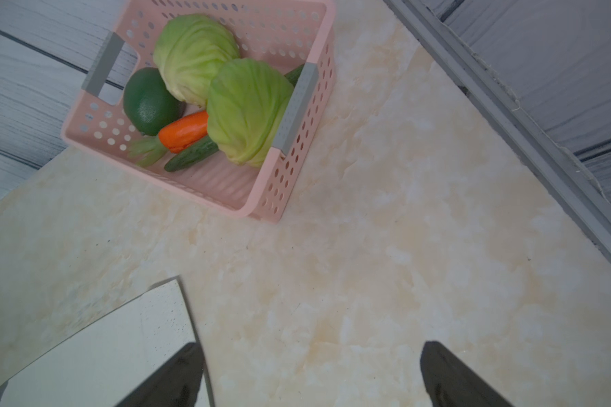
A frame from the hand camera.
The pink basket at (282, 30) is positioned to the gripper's left.
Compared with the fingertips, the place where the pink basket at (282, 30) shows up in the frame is higher.
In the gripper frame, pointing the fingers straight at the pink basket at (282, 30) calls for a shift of 37 millimeters to the left and 141 millimeters up.
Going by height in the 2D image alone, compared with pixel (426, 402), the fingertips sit higher.
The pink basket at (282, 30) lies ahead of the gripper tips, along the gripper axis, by 255 millimeters.
